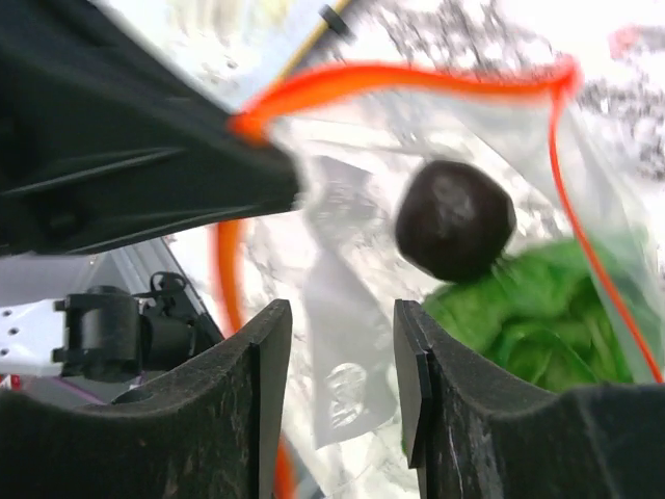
How far does the camera sit from the spot at pixel (118, 293) (millimeters)?
472
Relative to the camera, is the spot at pixel (263, 284) nearer than the spot at pixel (202, 254)? (Y/N)
Y.
Do you think the spot at pixel (188, 314) or the spot at pixel (8, 362) is closer to the camera?
spot at pixel (8, 362)
